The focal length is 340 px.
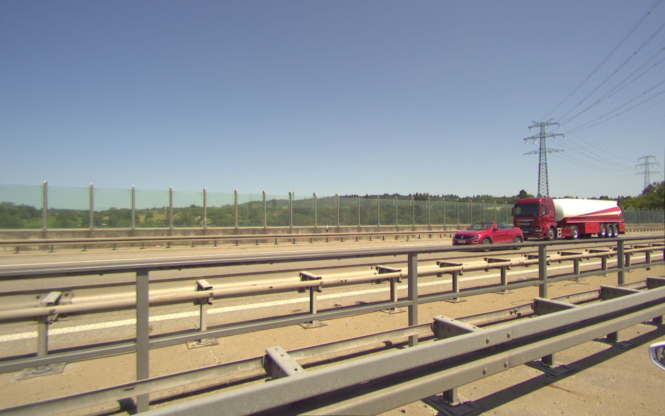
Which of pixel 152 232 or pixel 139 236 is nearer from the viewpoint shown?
pixel 139 236

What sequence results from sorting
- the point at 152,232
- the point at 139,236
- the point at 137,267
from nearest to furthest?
the point at 137,267
the point at 139,236
the point at 152,232

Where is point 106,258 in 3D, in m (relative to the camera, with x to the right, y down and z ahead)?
(-9.35, 1.88, 13.93)

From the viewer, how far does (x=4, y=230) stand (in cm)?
1708

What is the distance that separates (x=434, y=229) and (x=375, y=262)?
20458mm

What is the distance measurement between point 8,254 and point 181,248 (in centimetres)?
734

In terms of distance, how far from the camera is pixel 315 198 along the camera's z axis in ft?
85.6

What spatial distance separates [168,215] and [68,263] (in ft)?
30.0

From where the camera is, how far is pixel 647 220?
59.1 meters

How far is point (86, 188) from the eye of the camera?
62.1 ft

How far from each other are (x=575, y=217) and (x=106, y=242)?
3501 centimetres

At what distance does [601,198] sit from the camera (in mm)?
32883

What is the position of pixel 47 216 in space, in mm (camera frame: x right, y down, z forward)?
(-15174, 281, 18009)

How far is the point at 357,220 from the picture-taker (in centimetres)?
2806

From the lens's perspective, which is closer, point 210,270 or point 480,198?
point 210,270

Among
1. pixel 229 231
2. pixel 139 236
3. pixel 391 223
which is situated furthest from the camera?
pixel 391 223

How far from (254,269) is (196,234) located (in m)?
12.0

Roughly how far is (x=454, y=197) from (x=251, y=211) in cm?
3359

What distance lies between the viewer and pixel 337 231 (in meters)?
25.5

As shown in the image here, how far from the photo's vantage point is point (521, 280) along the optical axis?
24.7 ft

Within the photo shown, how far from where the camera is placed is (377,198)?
29.0m

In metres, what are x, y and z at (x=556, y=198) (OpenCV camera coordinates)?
(18.06, -0.91, 27.88)

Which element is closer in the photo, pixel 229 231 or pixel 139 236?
pixel 139 236
